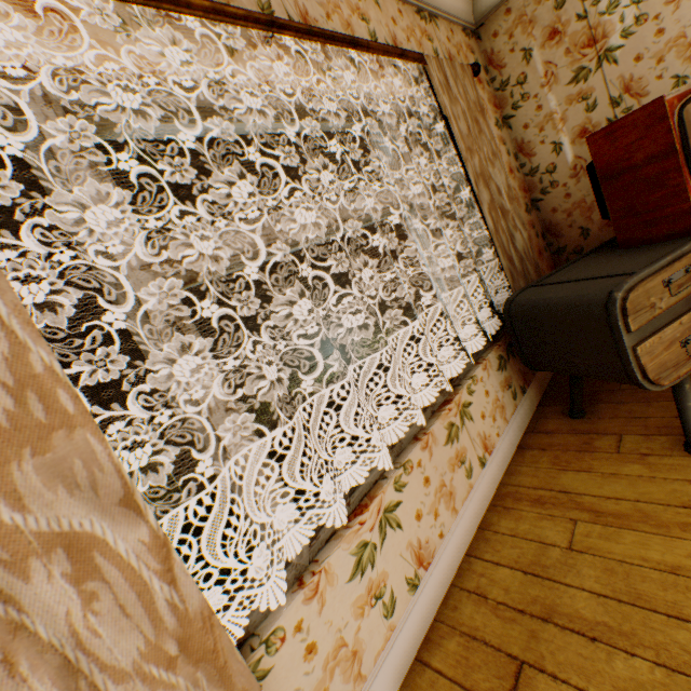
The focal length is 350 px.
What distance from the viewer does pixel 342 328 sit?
140 ft

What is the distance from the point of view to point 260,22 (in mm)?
1310

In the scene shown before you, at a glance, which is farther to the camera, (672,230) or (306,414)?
(306,414)

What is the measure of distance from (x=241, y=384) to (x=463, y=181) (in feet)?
122

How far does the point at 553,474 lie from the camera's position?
1.96 meters

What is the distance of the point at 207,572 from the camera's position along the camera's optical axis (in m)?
9.22

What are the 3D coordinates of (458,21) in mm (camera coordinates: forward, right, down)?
(2844, 929, -2670)

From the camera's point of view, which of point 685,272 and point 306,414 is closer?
point 685,272

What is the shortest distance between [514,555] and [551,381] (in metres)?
1.69

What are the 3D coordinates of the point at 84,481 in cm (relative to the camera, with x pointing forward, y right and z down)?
(74, -56, 29)

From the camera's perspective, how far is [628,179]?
1.82m

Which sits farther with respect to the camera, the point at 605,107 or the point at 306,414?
the point at 306,414

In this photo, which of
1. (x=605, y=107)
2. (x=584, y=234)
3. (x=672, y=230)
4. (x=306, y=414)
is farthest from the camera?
(x=306, y=414)

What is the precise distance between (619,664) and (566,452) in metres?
1.11

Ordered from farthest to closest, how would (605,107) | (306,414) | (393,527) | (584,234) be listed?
(306,414) → (584,234) → (605,107) → (393,527)

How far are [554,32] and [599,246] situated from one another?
1961mm

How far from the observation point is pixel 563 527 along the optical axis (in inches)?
64.6

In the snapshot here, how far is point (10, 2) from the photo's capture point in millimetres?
895

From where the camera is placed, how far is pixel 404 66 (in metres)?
2.20

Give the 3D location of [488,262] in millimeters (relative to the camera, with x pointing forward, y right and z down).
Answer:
(2877, 1191, -688)

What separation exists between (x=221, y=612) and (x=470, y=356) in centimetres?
184

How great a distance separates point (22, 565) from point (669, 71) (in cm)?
427

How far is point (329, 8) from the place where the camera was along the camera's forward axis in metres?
1.79
